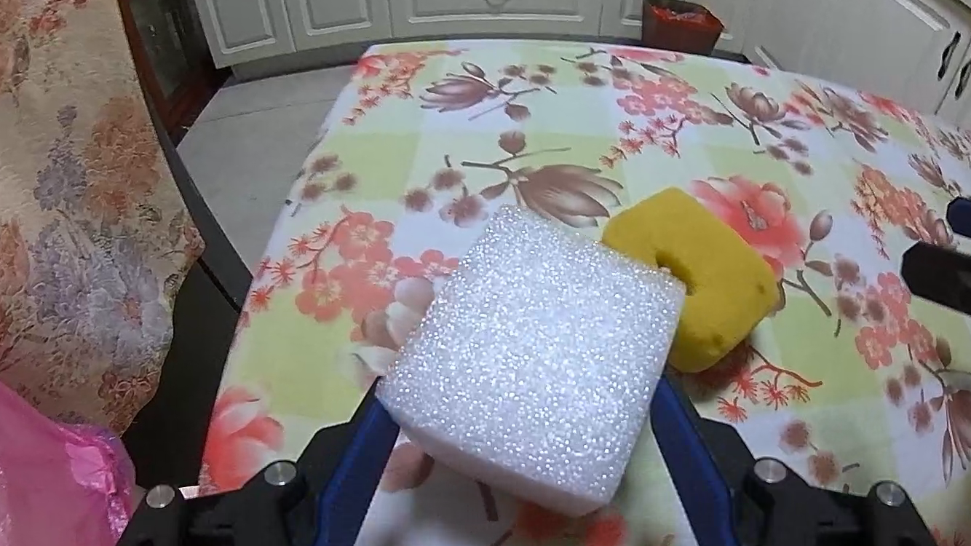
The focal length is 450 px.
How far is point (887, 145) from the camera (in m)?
0.286
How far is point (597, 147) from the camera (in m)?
0.246
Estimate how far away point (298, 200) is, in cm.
21.4
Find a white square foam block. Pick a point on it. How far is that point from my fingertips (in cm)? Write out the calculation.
Where the fingertips would meet: at (524, 389), depth ≈ 13.1 cm
White square foam block: at (525, 378), depth ≈ 10.1 cm
Ahead = object depth − fingertip depth = 10.1 − 13.1 = -3.0 cm
Right of the fingertips ≈ 0.0 cm
Down from the fingertips ≈ -1.0 cm
Straight-line distance = √(ahead² + right² + down²) = √((-3.0)² + 0.0² + (-1.0)²) = 3.2 cm
